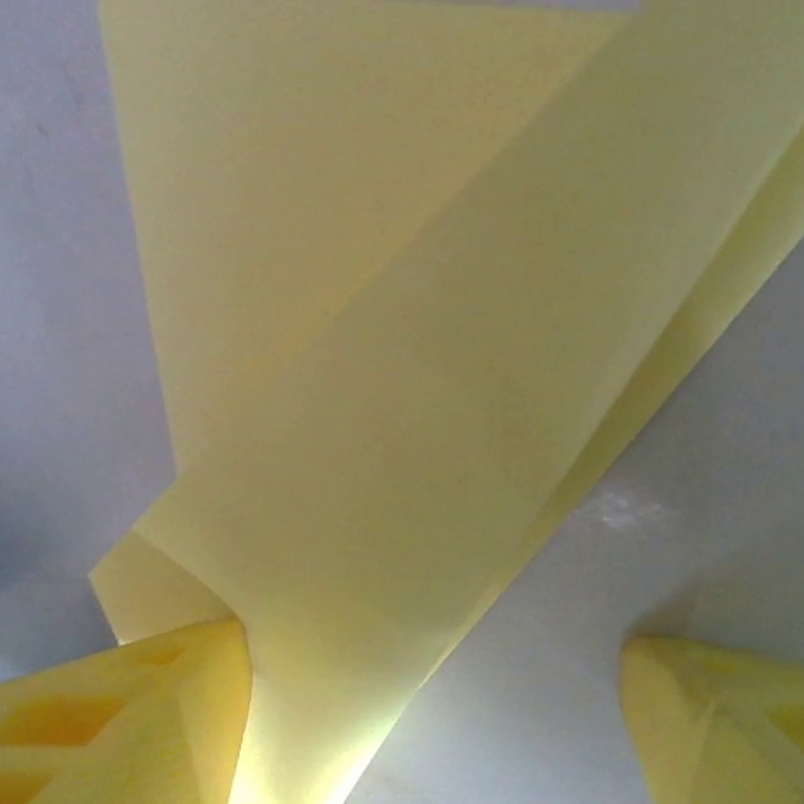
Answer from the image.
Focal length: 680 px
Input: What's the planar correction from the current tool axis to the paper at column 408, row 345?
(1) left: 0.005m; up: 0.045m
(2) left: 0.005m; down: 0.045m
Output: 1
